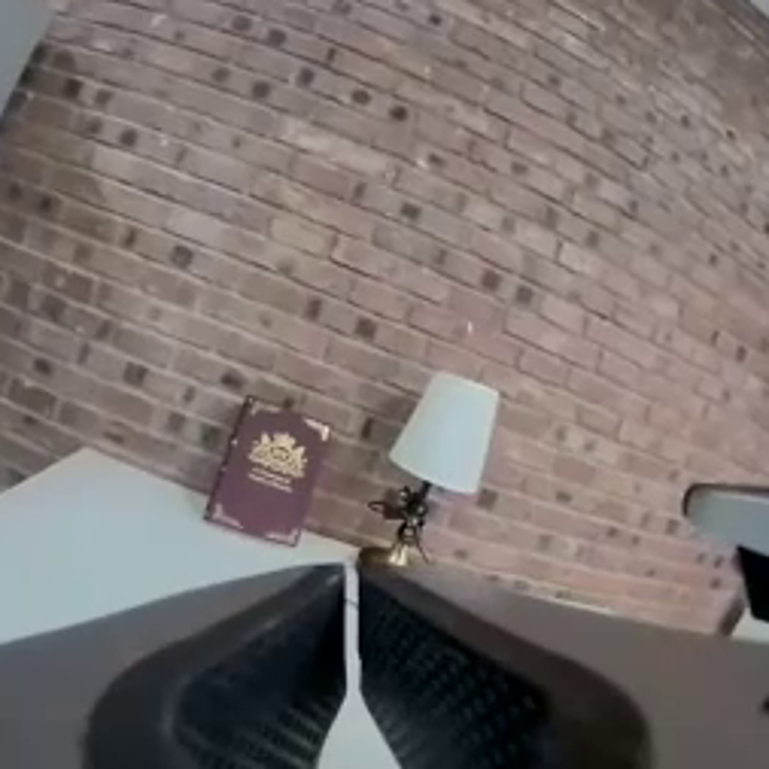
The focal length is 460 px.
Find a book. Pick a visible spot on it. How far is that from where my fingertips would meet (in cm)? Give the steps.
Where the fingertips would meet: pixel (372, 544), depth ≈ 11.0 cm
Book: pixel (272, 457), depth ≈ 75.6 cm
Forward = object depth - fingertip depth = 75.6 - 11.0 = 64.6 cm
Right of the fingertips ≈ -12.5 cm
Down from the fingertips ≈ 15.7 cm
Distance = sqrt(forward^2 + right^2 + down^2) = sqrt(64.6^2 + (-12.5)^2 + 15.7^2) = 67.6 cm
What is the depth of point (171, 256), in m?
0.803
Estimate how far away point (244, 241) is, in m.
0.816
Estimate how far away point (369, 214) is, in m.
0.838
